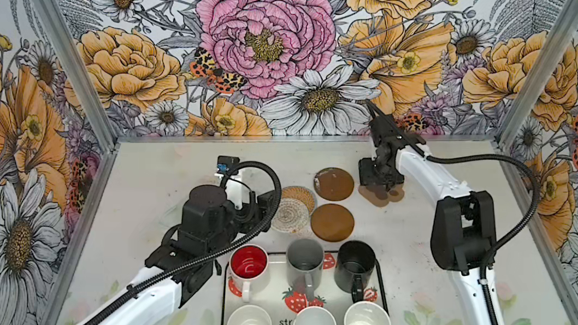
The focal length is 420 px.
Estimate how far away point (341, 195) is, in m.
1.112
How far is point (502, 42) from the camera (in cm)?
105.4
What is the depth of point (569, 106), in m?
1.004
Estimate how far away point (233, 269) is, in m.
0.875
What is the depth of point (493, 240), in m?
0.701
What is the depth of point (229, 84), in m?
1.148
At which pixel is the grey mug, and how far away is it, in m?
(304, 257), 0.862 m
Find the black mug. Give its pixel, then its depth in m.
(355, 264), 0.948 m
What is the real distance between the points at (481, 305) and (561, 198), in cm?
52.5
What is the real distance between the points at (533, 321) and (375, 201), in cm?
44.1
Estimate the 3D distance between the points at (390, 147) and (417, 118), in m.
0.426
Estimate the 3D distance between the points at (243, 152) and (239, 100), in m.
0.150
